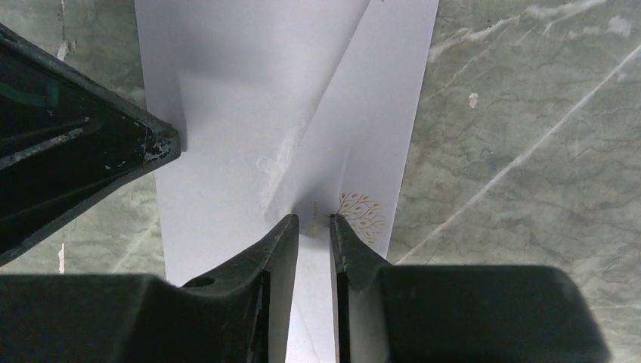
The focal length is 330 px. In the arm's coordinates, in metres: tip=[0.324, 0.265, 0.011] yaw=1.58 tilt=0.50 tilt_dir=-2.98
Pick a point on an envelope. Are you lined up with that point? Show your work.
Envelope: at (297, 139)
Where the gripper would land: (314, 218)
Error right in the image ≈ -0.007 m
Error up in the image ≈ 0.037 m
Image right, in the arm's axes = (cos(yaw), sin(yaw)) = (cos(1.58), sin(1.58)) = (-0.009, 1.000)
Image up, in the arm's axes = (-sin(yaw), cos(yaw)) = (-1.000, -0.009)
Move = error right × image right + error up × image up = -0.007 × (-0.009, 1.000) + 0.037 × (-1.000, -0.009) = (-0.037, -0.007) m
Target = tip + move = (0.324, 0.265) + (-0.037, -0.007) = (0.287, 0.258) m
Length of the move = √((-0.037)² + (-0.007)²) = 0.038 m
Lined up (within 0.02 m)? 0.038 ≥ 0.02, so no
